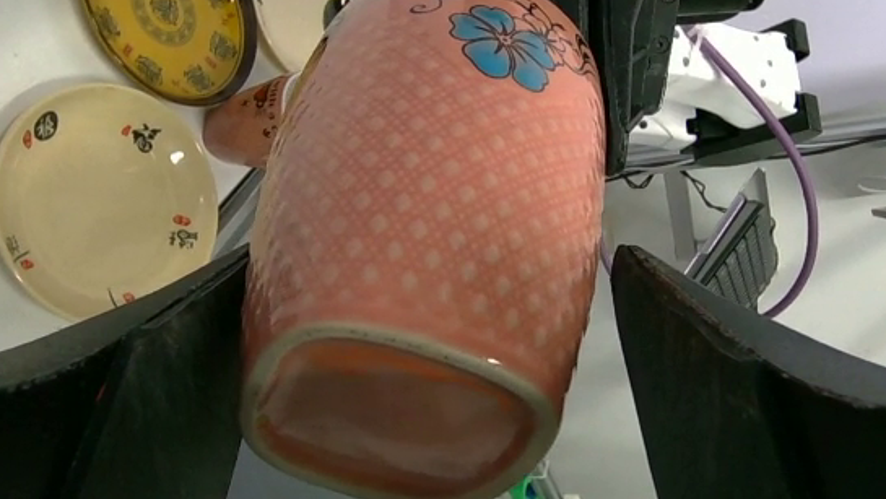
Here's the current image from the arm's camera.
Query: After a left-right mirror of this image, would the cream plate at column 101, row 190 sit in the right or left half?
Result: Right
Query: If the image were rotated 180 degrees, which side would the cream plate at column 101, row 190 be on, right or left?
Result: Right
